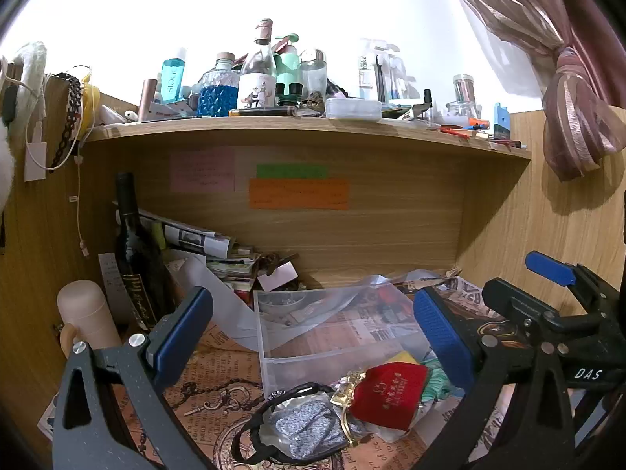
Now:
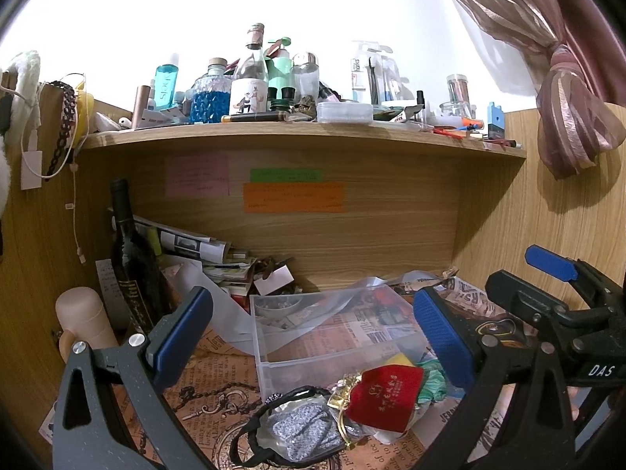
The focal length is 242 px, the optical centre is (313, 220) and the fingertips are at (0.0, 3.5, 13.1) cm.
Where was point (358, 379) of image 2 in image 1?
[363, 377]
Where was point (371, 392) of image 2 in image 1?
[376, 390]
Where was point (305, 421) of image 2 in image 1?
[309, 418]
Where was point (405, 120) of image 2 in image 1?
[412, 118]
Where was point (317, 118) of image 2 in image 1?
[325, 114]
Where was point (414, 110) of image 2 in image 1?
[422, 108]
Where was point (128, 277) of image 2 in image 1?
[132, 271]
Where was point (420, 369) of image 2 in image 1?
[424, 368]
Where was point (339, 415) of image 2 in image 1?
[343, 413]
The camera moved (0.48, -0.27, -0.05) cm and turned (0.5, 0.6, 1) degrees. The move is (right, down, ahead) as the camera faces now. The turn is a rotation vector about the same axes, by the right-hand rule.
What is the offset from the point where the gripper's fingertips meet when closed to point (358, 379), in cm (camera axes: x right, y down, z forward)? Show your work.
Same point in image 1: (363, 377)
Lens distortion: too large to triangulate
Estimated depth ≈ 22.3 cm
Right of the camera ≈ 5.1 cm
Down from the camera ≈ 17.7 cm
From the fingertips = (right, down, depth) - fingertips = (5.1, 17.7, 22.3) - (0.0, 3.5, 13.1) = (5.1, 14.2, 9.2) cm
Between the fingers? no
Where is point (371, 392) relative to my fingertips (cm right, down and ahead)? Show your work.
Same point in image 1: (376, 390)
Lens distortion: too large to triangulate
Estimated depth ≈ 19.6 cm
Right of the camera ≈ 6.0 cm
Down from the camera ≈ 17.6 cm
From the fingertips = (right, down, depth) - fingertips = (6.0, 17.6, 19.6) - (0.0, 3.5, 13.1) = (6.0, 14.1, 6.5) cm
Between the fingers? no
